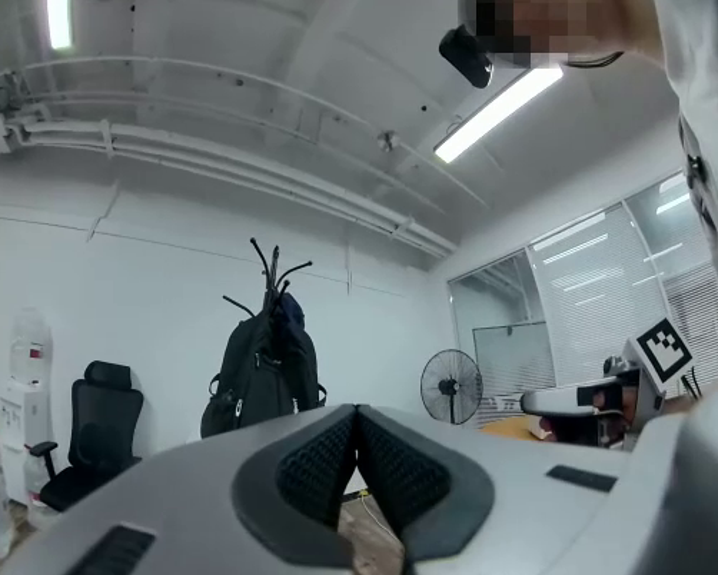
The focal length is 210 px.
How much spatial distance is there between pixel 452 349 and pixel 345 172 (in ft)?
8.438

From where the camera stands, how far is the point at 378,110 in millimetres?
2009

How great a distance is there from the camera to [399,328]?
2.460 m

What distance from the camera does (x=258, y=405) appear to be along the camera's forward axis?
467 mm

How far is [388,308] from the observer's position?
8.124 feet

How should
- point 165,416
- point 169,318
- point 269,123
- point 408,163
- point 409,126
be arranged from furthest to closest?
point 408,163 > point 409,126 > point 269,123 > point 169,318 > point 165,416

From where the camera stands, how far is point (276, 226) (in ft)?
6.793

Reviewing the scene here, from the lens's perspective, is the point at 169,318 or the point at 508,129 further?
the point at 508,129

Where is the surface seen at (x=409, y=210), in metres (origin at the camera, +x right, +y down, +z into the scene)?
(0.747, -1.128, 3.067)

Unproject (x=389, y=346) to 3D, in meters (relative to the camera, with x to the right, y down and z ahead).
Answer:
(0.338, 0.645, 2.283)

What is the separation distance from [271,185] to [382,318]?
68.69 inches

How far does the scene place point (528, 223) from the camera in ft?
6.665

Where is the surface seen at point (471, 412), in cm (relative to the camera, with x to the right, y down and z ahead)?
(126.5, 137.4, 203.9)

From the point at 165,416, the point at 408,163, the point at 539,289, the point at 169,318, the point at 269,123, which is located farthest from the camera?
the point at 408,163

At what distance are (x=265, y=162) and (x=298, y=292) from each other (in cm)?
115.2

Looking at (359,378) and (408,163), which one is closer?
(359,378)

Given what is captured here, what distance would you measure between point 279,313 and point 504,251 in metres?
2.516

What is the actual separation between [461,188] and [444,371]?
250.5 cm

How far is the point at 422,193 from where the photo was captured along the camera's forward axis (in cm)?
296.7

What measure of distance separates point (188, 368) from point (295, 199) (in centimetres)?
165.8

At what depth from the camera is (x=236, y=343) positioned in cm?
58.7

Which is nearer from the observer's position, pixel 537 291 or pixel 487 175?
pixel 537 291

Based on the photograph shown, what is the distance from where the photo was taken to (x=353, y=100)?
1905 mm
